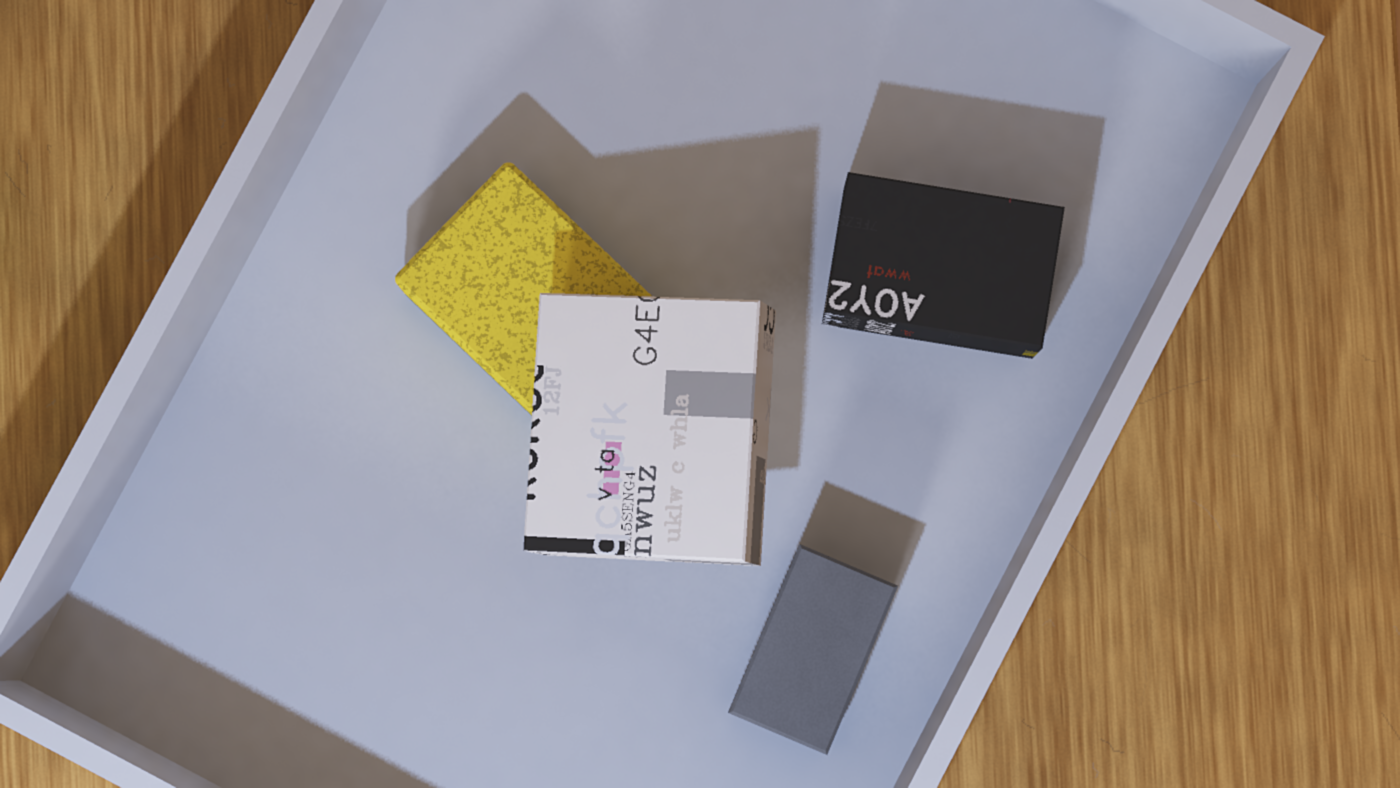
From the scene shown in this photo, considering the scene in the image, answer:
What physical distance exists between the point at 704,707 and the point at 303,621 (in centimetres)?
14.2

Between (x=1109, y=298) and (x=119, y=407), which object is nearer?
(x=119, y=407)

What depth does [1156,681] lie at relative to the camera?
118.3 cm

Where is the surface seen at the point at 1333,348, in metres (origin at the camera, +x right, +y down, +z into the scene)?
(0.221, -0.016, 1.192)

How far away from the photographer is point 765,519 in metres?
1.185

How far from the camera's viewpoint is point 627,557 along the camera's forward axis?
3.703 feet

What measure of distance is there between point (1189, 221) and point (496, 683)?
11.29 inches

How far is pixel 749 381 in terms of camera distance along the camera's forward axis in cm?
111.2

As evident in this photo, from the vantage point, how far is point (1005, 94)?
1197 mm

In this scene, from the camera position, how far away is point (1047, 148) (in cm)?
119.5

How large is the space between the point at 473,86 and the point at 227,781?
256 millimetres

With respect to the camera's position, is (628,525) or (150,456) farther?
(150,456)

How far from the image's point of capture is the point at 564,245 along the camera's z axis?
1.160 meters

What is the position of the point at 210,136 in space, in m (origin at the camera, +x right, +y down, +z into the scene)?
(-0.172, -0.090, 1.200)

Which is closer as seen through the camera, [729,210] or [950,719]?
[950,719]

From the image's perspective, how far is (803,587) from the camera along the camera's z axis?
1.149 meters

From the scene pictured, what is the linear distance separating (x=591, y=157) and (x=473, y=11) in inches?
2.61

